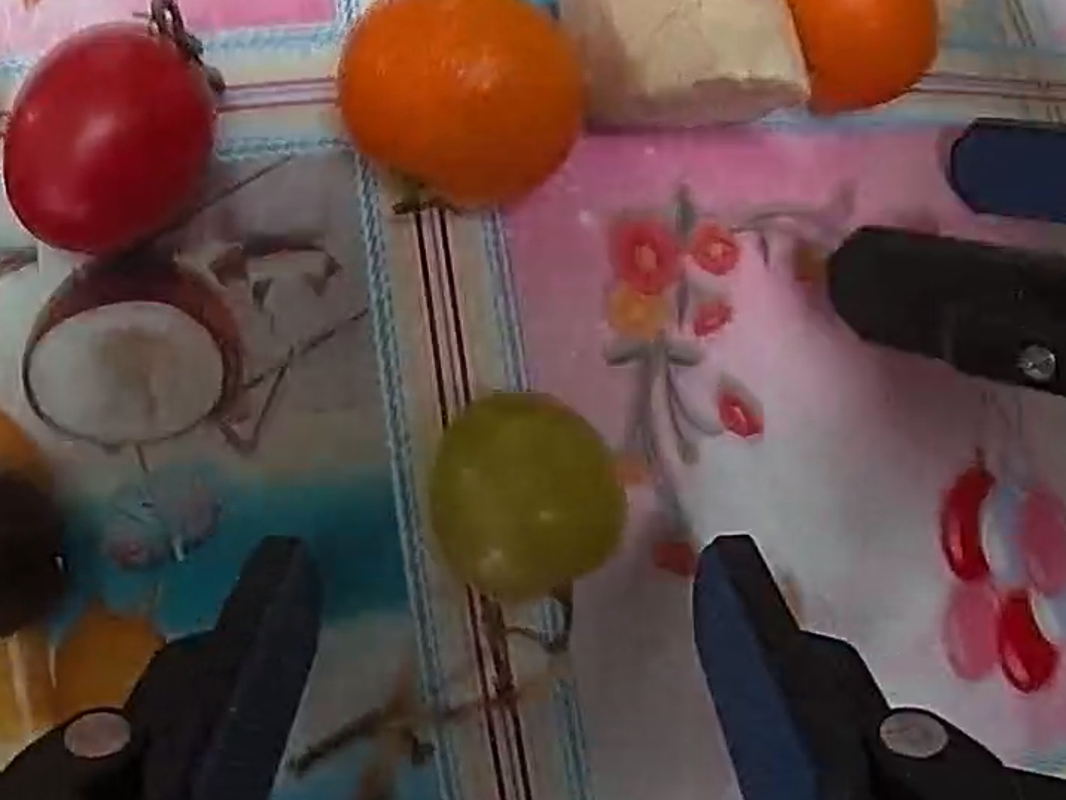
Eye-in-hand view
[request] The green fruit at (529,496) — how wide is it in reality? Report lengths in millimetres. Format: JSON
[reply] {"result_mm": 25}
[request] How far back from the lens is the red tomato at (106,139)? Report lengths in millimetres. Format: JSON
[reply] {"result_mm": 111}
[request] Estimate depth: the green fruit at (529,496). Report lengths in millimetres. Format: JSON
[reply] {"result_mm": 116}
